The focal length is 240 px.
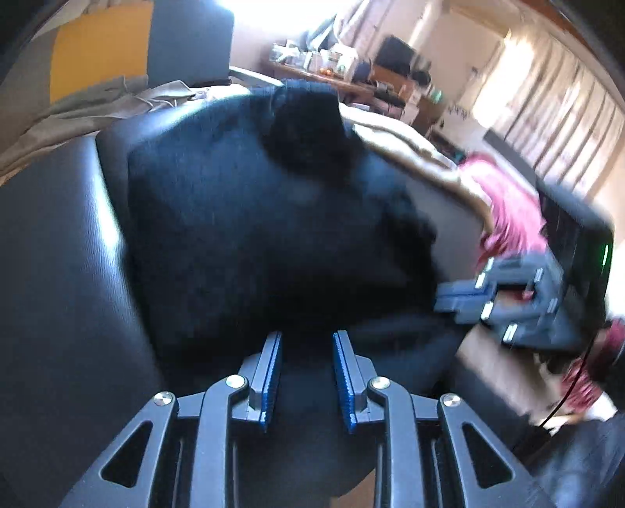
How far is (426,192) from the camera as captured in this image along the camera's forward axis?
1.315ft

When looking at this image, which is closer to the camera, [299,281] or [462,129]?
[299,281]

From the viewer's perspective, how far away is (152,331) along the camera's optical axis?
0.12 meters

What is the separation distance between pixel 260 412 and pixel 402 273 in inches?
5.53

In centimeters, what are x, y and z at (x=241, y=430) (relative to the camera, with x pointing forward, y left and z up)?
(6.6, 2.2, -5.2)

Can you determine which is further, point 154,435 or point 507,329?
point 507,329

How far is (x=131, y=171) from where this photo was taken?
134mm

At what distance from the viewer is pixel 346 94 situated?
3.758 feet

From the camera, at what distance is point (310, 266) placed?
15.3 centimetres

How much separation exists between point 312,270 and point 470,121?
10.119 ft

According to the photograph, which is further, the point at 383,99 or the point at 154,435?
the point at 383,99

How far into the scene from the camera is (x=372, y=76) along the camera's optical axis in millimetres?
1524

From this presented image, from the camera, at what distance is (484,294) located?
0.14m

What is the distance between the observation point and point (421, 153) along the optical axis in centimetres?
42.8

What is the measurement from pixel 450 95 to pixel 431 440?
10.693ft

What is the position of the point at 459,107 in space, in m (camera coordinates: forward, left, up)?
(1.887, -1.768, 1.919)

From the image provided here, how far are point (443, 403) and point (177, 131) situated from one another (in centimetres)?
23.0
